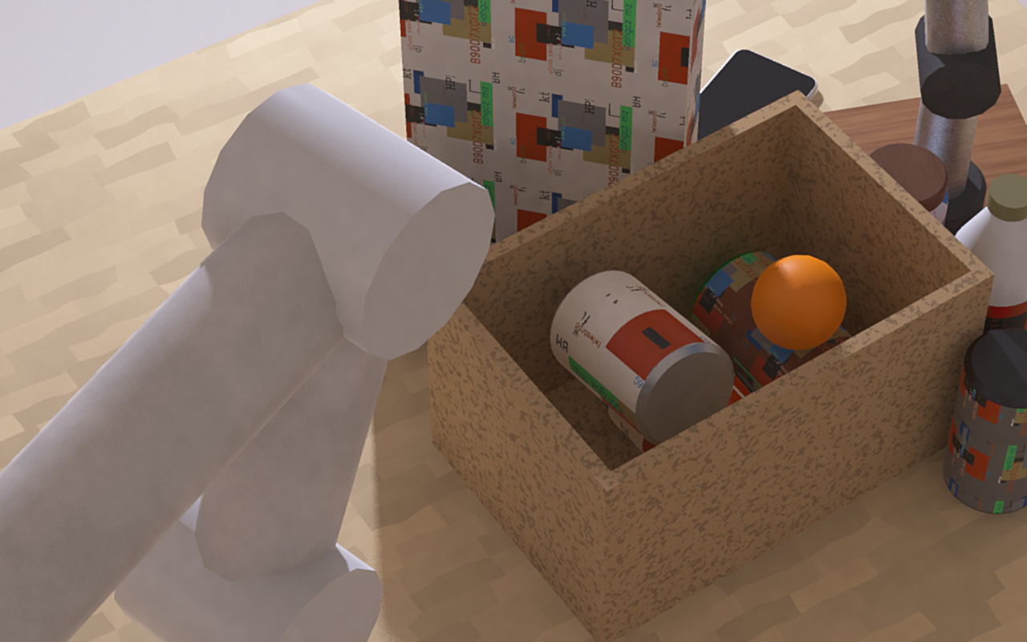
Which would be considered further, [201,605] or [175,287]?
[175,287]

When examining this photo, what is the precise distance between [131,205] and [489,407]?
0.408 metres

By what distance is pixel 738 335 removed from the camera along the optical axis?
1.725 meters

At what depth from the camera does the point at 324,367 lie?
131.5 centimetres

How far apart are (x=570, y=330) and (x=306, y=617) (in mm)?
332

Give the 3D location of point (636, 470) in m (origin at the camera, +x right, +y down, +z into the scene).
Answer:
(0.073, 0.089, 1.515)

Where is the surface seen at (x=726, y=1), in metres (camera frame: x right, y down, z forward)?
(0.169, -0.254, 2.025)

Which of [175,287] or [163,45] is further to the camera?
[163,45]

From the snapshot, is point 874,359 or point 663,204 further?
point 663,204

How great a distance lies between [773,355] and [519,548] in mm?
213

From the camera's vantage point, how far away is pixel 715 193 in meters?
1.724

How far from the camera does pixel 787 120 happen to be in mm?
1717

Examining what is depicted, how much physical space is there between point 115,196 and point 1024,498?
0.699 meters

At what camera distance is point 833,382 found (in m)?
1.581

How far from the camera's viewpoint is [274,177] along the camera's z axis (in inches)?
50.31

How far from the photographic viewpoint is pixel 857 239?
67.75 inches

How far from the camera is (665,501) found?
5.105 ft

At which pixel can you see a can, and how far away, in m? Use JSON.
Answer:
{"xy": [640, 355], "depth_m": 1.584}
